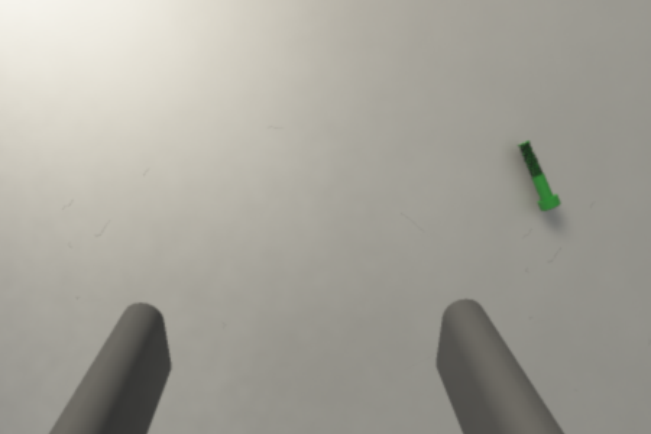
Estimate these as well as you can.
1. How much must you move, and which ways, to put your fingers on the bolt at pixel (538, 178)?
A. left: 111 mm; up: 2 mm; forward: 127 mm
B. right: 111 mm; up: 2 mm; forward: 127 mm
B. right: 111 mm; up: 2 mm; forward: 127 mm
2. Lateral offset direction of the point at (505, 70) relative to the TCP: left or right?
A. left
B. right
B. right
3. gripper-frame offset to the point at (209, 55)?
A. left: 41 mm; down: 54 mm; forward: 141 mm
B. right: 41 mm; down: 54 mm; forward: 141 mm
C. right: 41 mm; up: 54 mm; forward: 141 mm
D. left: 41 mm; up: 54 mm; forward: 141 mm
D. left: 41 mm; up: 54 mm; forward: 141 mm
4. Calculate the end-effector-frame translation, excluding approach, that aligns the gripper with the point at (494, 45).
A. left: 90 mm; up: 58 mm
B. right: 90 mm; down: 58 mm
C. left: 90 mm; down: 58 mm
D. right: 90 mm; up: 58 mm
D. right: 90 mm; up: 58 mm
